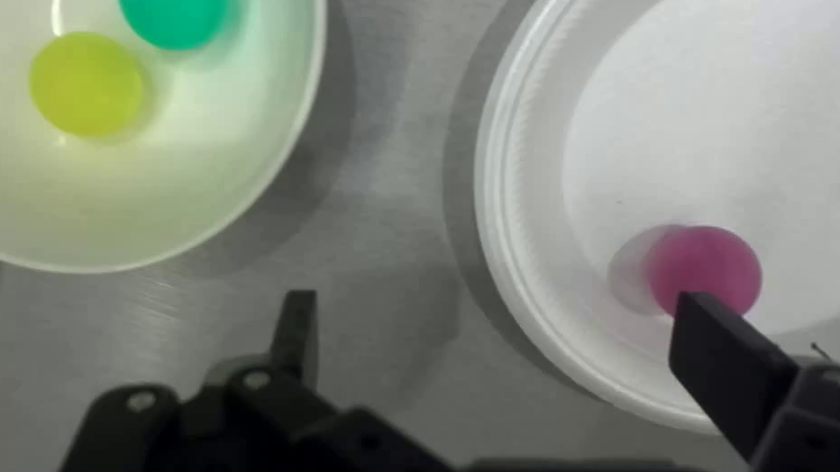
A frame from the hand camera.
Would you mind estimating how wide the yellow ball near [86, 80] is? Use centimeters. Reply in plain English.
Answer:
That'd be about 4.3 cm.
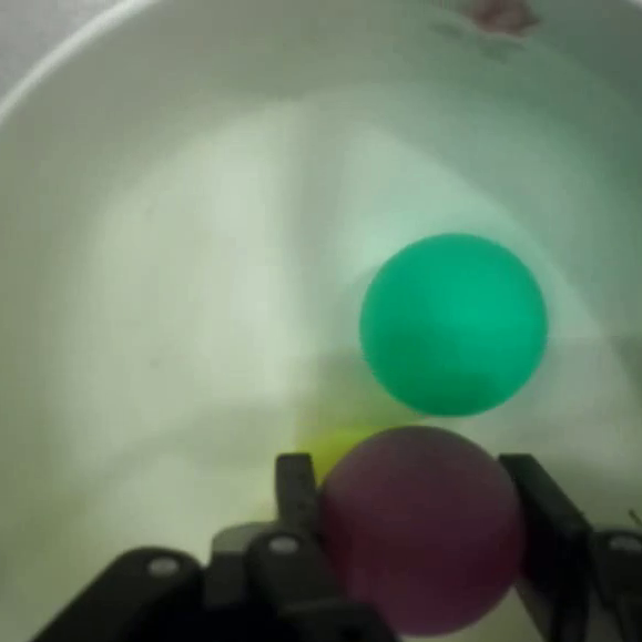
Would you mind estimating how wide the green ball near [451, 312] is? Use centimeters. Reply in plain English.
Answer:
That'd be about 4.3 cm.
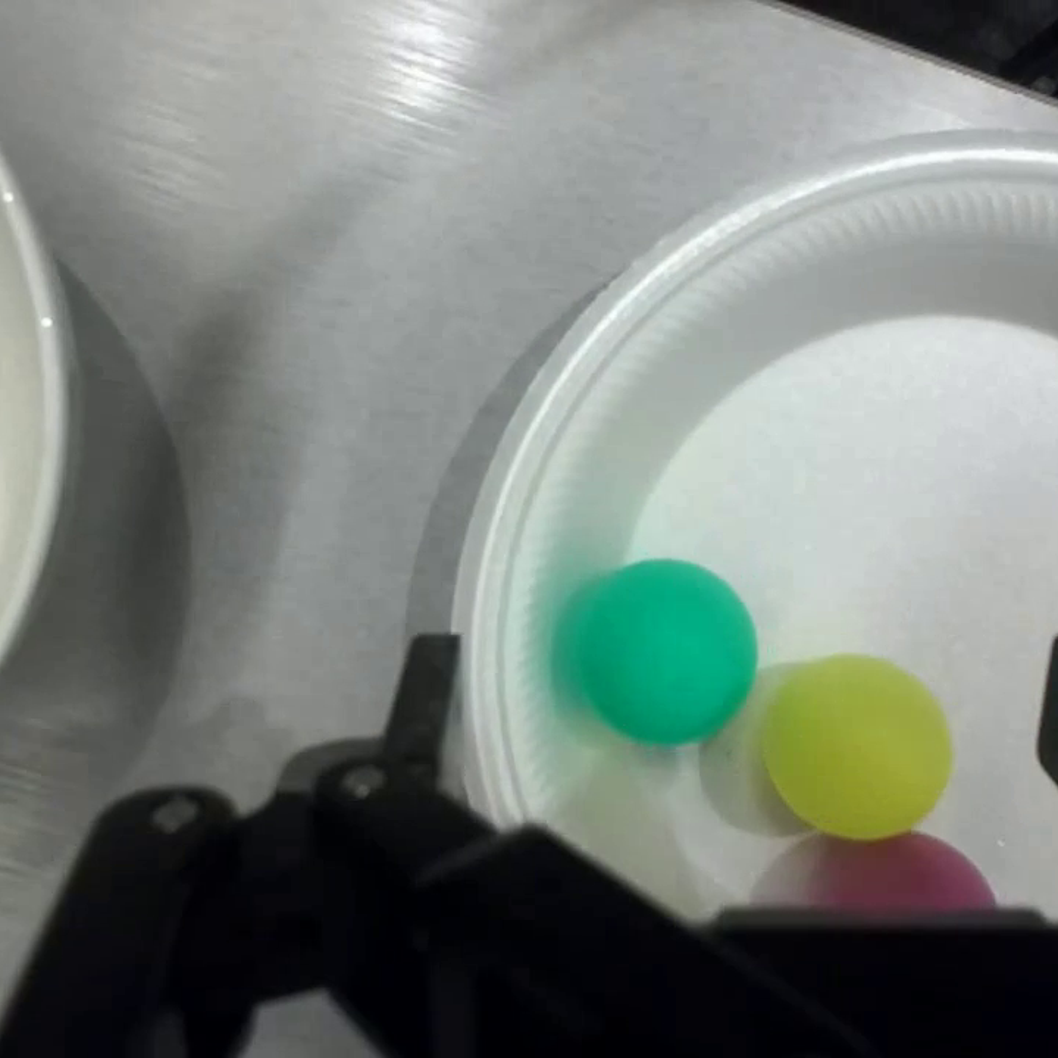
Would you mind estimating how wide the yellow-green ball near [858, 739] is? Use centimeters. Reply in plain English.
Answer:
That'd be about 4.0 cm.
